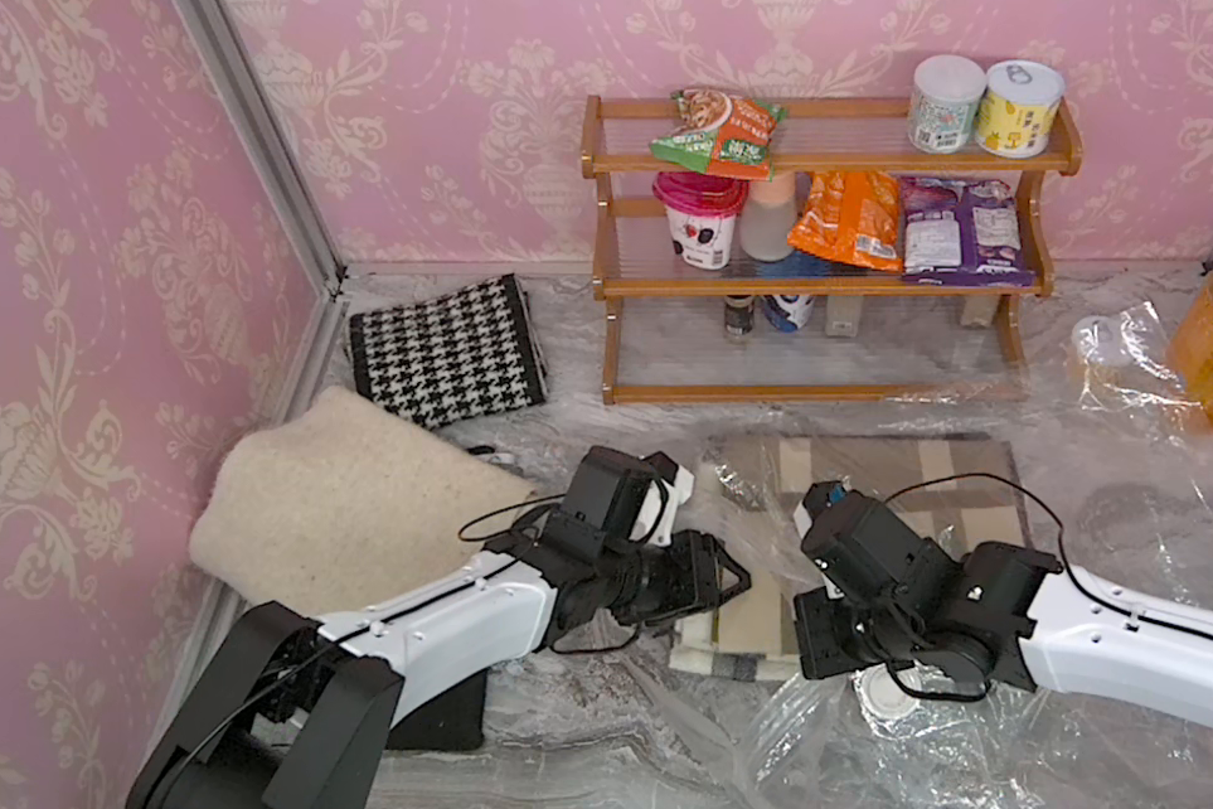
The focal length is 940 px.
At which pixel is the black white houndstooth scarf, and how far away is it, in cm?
(464, 354), 108.5 cm
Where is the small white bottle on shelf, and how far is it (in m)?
(768, 208), 0.980 m
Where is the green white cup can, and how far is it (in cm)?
(945, 122), 90.0 cm
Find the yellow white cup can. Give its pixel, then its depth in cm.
(1007, 129), 90.2 cm
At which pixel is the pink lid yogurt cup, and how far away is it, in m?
(702, 211), 0.962 m
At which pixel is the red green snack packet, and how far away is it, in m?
(719, 131), 0.891 m
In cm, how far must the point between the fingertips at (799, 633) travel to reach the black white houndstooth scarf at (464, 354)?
51.5
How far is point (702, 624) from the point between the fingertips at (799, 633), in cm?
10.8
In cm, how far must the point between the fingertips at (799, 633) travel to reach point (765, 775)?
13.4
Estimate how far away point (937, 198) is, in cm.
104.8
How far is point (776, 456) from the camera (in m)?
0.97
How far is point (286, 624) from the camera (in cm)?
48.3
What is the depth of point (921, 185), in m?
1.07
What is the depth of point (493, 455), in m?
1.03
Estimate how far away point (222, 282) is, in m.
1.03
